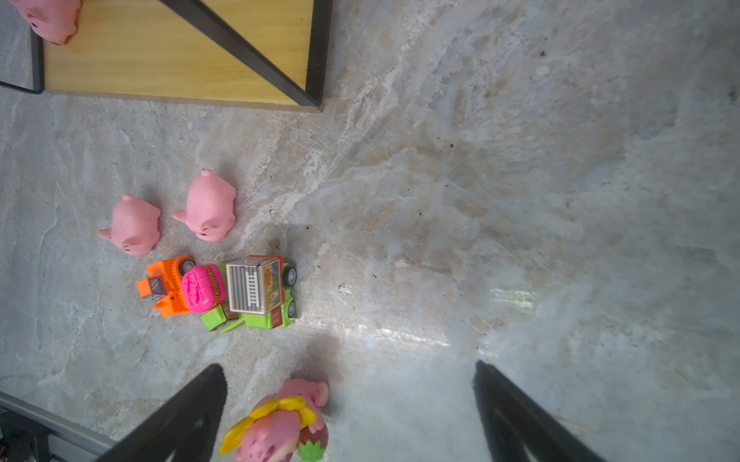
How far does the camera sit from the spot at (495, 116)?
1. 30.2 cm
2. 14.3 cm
2
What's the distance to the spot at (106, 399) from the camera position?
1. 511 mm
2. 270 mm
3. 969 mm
2
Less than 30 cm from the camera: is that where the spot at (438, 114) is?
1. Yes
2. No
1
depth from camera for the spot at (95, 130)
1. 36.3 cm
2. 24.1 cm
2
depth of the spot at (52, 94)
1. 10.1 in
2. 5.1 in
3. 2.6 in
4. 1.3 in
1
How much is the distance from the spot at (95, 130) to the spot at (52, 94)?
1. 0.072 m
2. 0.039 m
1
